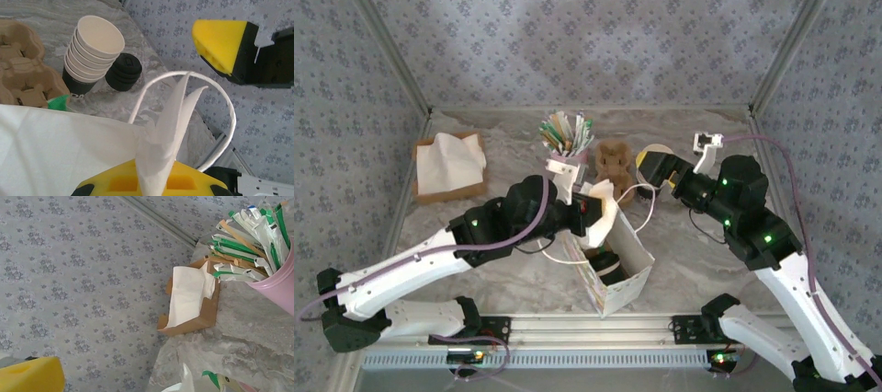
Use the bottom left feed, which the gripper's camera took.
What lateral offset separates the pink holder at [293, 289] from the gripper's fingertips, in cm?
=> Right: 17.9 centimetres
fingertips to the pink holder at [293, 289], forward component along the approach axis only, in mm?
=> 280 millimetres
